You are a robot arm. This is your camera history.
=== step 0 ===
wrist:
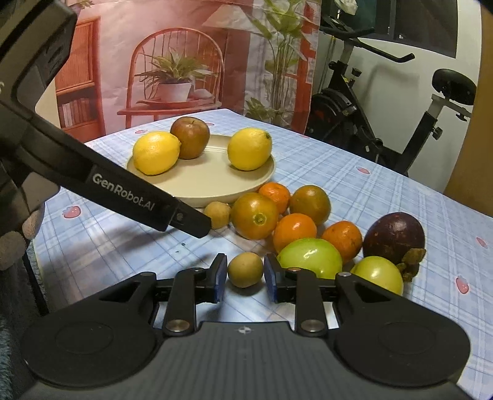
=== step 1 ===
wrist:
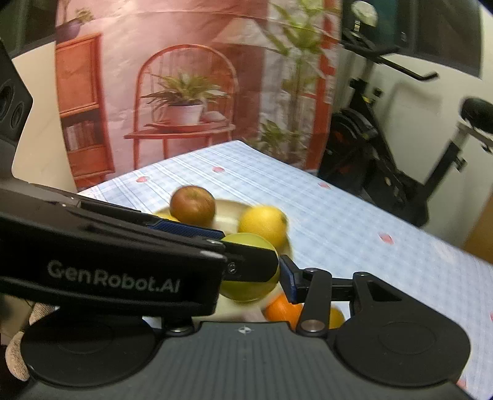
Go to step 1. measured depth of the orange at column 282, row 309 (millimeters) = 187
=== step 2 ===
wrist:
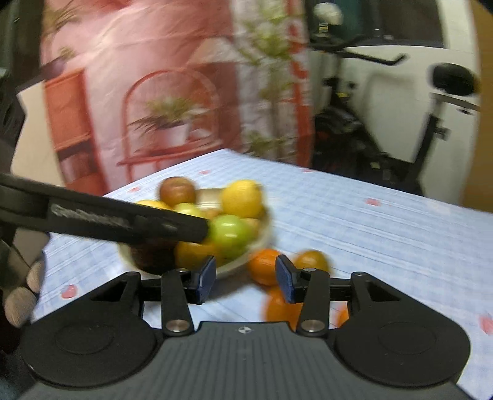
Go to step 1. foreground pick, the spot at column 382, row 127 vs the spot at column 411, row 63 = spot at column 411, row 63
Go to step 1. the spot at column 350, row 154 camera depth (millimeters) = 1069
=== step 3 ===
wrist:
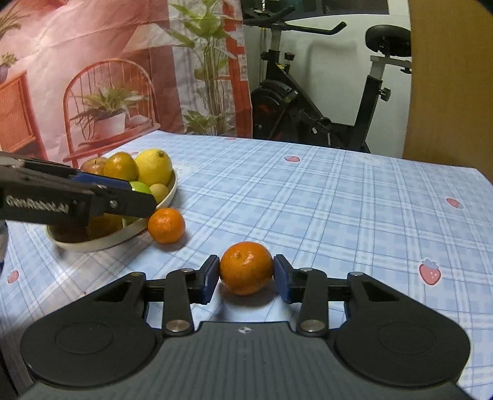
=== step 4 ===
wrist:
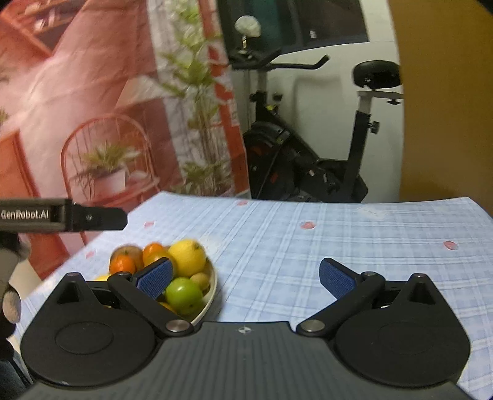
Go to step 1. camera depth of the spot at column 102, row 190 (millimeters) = 380
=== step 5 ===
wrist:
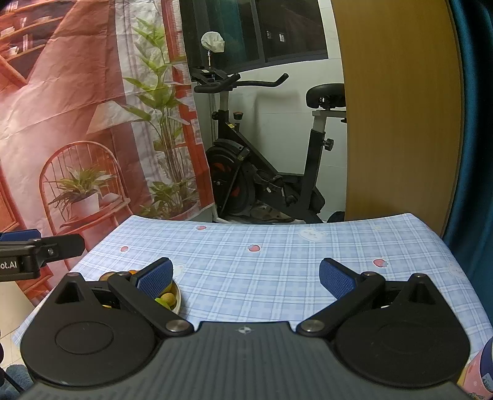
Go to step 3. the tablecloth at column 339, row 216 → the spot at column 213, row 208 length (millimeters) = 140
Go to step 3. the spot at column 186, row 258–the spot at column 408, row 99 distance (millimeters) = 1160
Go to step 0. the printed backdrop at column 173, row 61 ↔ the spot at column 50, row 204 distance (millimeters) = 790
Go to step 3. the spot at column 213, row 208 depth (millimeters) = 261
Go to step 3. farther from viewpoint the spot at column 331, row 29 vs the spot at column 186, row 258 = spot at column 331, row 29
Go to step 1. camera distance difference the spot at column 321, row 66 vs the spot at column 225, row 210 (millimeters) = 571
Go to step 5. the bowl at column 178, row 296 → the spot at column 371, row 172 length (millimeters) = 533
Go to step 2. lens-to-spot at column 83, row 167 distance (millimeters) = 763
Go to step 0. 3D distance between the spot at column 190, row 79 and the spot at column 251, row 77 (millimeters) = 285
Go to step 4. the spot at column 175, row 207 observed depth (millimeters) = 569
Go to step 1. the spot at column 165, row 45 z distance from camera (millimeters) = 652
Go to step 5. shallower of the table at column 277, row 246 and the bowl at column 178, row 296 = bowl
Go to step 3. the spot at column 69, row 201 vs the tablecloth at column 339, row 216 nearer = spot at column 69, row 201
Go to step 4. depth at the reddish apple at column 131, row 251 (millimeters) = 302
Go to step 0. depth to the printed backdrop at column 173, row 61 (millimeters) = 766
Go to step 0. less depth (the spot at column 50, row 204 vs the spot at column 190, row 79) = spot at column 50, row 204
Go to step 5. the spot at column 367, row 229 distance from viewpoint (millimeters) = 477
